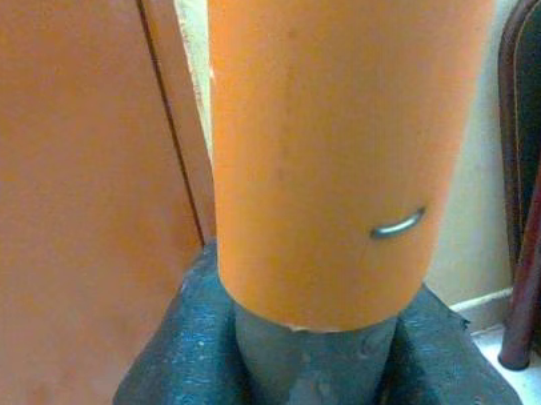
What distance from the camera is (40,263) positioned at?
29.09 inches

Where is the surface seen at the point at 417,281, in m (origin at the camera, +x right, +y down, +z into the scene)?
(0.017, 0.009, 0.061)

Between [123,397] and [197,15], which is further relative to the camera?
[197,15]

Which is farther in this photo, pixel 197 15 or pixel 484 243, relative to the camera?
pixel 484 243

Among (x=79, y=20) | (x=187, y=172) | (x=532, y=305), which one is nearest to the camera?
(x=79, y=20)

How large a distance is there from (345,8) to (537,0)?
76.3cm

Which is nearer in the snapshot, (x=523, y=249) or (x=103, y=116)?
(x=103, y=116)

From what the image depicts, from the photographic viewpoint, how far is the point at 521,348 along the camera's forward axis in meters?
0.944

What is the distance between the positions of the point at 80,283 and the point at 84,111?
0.262m

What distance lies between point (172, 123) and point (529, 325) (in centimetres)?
67.7

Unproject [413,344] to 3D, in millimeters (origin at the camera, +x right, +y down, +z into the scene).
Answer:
(18, 18, 67)

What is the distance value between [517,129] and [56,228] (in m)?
0.656

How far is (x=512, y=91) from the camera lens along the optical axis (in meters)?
0.760

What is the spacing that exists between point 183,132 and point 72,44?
167 millimetres

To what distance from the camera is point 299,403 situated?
0.216 ft

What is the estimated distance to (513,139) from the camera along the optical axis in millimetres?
800

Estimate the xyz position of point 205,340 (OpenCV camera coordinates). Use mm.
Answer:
(-8, 17, 65)

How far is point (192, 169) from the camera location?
73.8cm

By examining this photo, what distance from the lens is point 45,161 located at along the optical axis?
26.38 inches

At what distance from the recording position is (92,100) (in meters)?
0.652

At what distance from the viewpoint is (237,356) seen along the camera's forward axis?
0.219ft

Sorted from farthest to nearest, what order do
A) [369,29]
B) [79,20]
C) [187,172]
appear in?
[187,172] > [79,20] > [369,29]

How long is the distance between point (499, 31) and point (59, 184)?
0.613m
